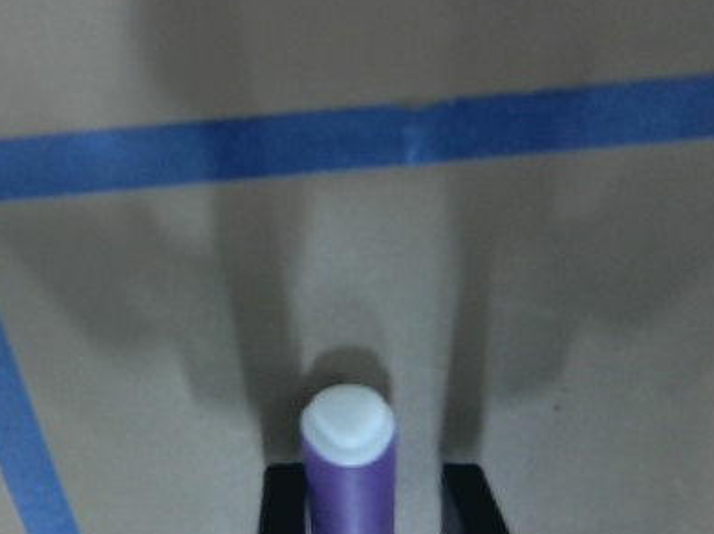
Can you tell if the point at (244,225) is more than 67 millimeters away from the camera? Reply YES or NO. YES.
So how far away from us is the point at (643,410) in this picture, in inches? Roughly 6.1 inches.
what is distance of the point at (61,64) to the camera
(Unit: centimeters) Roughly 11.0 centimeters.
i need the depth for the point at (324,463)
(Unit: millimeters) Roughly 138 millimeters.
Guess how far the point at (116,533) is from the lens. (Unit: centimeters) Roughly 16.7 centimeters.
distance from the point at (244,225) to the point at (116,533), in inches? Roughly 3.0 inches.
